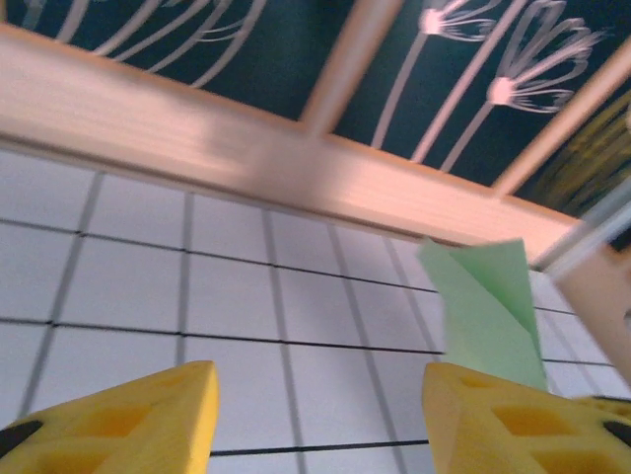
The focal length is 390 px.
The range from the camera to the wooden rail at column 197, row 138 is 18.6 inches.
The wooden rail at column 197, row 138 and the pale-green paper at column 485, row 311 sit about 14.8 inches from each other.
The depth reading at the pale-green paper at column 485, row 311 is 9.9 inches.
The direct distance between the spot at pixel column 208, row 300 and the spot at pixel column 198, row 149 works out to 7.9 inches.
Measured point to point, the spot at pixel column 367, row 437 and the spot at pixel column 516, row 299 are 8.0 inches apart.
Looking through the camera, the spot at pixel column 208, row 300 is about 15.2 inches away.
